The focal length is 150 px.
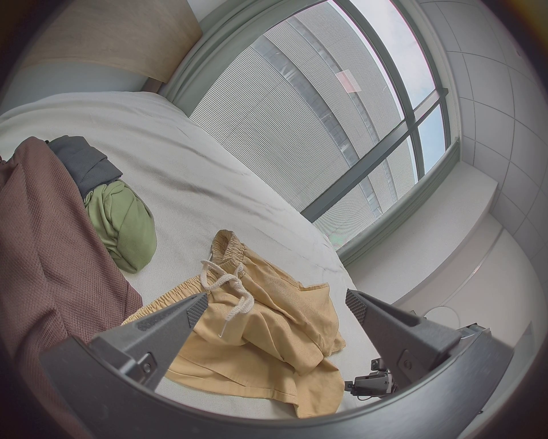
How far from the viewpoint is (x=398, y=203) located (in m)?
1.49

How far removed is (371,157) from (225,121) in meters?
1.34

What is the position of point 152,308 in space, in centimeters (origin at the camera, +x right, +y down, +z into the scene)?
(-12.1, 8.8, 10.7)

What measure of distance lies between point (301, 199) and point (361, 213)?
0.79 m

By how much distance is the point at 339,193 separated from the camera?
1.34 m

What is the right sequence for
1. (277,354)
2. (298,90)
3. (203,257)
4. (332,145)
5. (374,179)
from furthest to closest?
(374,179) → (332,145) → (298,90) → (203,257) → (277,354)

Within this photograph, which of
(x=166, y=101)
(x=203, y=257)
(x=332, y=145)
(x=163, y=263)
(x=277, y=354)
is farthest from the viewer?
(x=332, y=145)

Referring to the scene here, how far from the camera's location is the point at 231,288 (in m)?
0.17

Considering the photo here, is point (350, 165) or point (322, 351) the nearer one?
point (322, 351)

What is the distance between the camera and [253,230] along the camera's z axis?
1.495ft

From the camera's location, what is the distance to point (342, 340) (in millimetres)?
324

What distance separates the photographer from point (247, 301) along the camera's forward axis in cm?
15.6

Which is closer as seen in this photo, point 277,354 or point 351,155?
point 277,354

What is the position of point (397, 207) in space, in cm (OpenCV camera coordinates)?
(153.1, -16.0, 149.3)

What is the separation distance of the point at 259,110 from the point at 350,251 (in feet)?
6.03

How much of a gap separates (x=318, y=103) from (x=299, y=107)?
163mm

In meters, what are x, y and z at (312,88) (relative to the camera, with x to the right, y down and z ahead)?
(0.294, -0.984, 0.859)

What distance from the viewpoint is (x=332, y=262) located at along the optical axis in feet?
3.36

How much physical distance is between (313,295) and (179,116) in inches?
41.01

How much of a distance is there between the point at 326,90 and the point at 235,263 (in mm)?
1341

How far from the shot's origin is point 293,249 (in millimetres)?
603

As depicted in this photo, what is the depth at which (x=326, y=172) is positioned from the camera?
131.4 cm

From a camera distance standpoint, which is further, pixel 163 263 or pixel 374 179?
pixel 374 179
